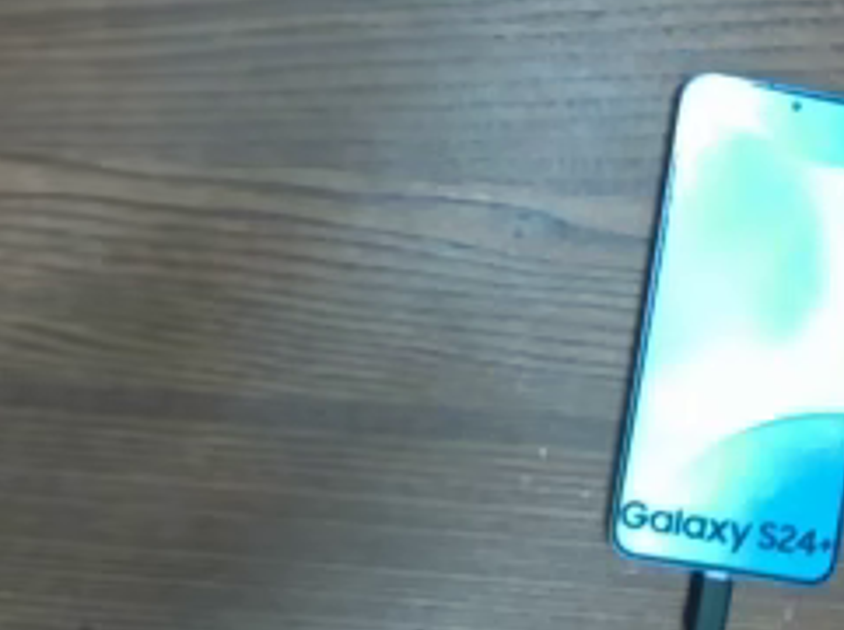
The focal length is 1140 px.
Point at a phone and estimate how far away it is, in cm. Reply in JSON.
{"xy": [744, 404], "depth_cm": 36.8}
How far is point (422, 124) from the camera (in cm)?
37.0
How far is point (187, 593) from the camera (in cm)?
36.1
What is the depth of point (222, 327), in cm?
36.3
